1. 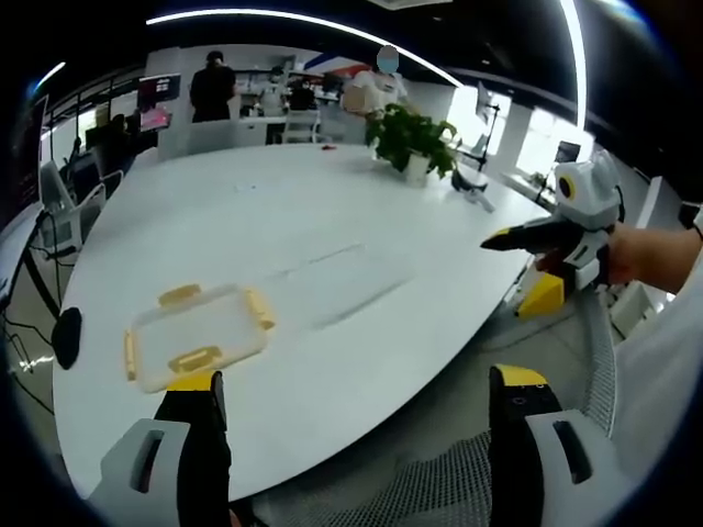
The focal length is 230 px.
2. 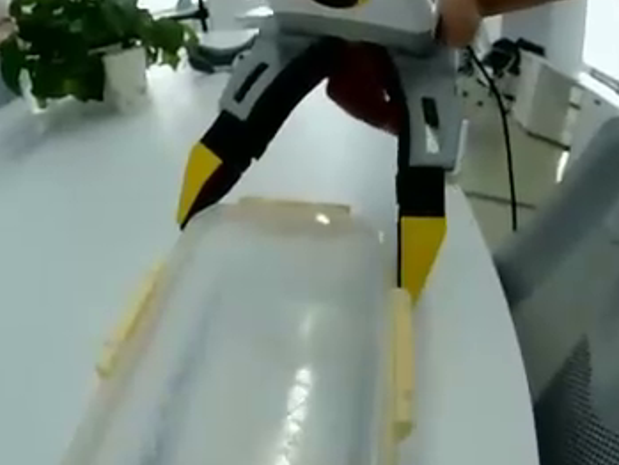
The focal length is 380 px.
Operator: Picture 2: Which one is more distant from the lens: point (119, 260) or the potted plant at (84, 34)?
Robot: the potted plant at (84, 34)
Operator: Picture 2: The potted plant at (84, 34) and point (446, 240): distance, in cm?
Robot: 59cm
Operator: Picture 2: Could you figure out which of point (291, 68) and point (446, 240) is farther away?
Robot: point (446, 240)
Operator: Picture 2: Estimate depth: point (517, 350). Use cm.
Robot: 23cm
